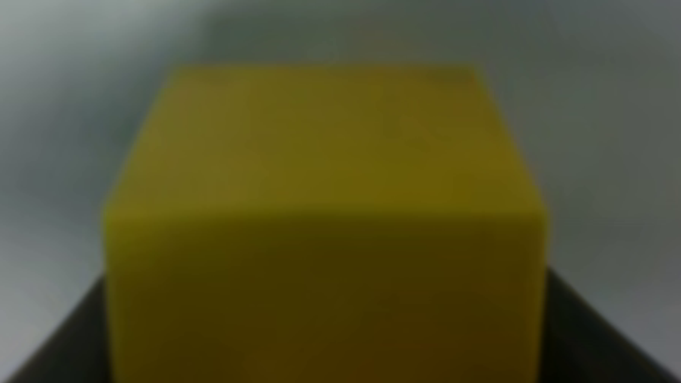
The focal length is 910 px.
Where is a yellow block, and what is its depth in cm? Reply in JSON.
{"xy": [326, 231], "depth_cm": 8.8}
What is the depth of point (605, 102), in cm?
14.0
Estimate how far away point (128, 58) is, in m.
0.140
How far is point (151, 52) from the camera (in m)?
0.140
